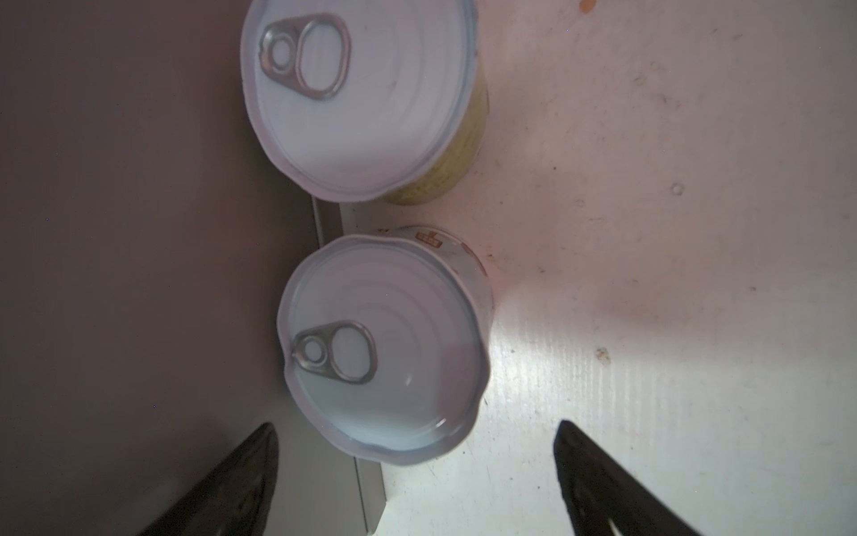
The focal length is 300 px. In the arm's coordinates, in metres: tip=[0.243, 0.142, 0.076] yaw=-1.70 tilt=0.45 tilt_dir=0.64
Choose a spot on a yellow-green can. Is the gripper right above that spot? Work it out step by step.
Yellow-green can: pixel (360, 97)
Where the gripper would land: (413, 426)
Gap right in the image ≈ -0.017 m
Gap up in the image ≈ 0.098 m
Image right, in the arm's axes = (cos(yaw), sin(yaw)) = (cos(-1.70), sin(-1.70)) = (-0.129, -0.992)
Image up, in the arm's axes = (-sin(yaw), cos(yaw)) = (0.992, -0.129)
Move = gap right × image right + gap up × image up = -0.017 × (-0.129, -0.992) + 0.098 × (0.992, -0.129) = (0.099, 0.004) m
Goal = tip + move = (0.243, 0.142) + (0.099, 0.004) = (0.342, 0.146) m
Distance to move = √(0.099² + 0.004²) = 0.099 m
Lined up (within 0.02 m)? 0.099 ≥ 0.02, so no
